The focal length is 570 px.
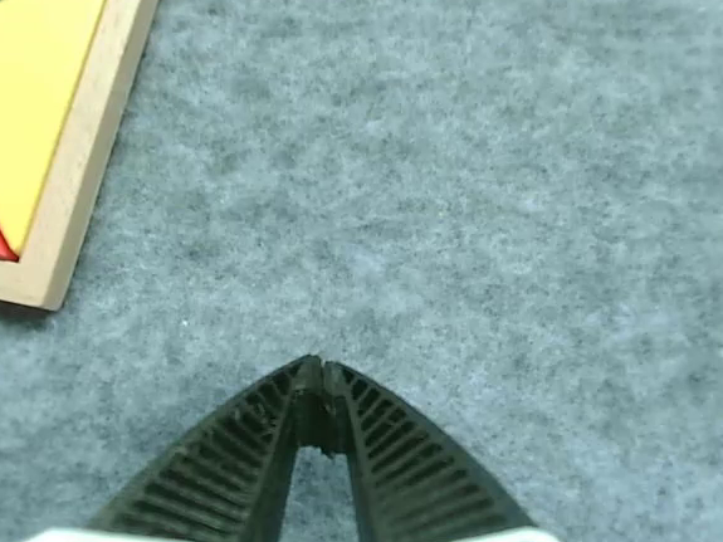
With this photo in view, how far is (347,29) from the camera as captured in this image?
0.526ft

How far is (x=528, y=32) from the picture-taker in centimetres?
15.8

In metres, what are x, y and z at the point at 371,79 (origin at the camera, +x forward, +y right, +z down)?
(0.157, 0.003, -0.053)

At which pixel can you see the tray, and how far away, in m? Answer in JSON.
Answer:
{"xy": [83, 170], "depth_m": 0.146}

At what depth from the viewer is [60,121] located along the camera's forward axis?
14.7 centimetres

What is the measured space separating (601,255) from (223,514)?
109 millimetres

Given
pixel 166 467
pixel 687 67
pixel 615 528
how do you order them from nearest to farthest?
pixel 166 467, pixel 615 528, pixel 687 67

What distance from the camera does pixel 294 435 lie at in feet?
0.358

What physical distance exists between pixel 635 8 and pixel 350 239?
103 millimetres

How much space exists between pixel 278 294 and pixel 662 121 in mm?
111

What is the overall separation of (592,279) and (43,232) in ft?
0.453

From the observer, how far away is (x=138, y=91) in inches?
6.27

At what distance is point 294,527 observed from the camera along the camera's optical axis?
0.132 m

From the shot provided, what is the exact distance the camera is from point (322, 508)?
13.3 cm

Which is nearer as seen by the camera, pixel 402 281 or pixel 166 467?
pixel 166 467

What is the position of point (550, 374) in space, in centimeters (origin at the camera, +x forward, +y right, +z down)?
(13.9, 4.6, 2.5)

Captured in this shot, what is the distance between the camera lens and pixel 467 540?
77 mm

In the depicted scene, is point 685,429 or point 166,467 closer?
point 166,467
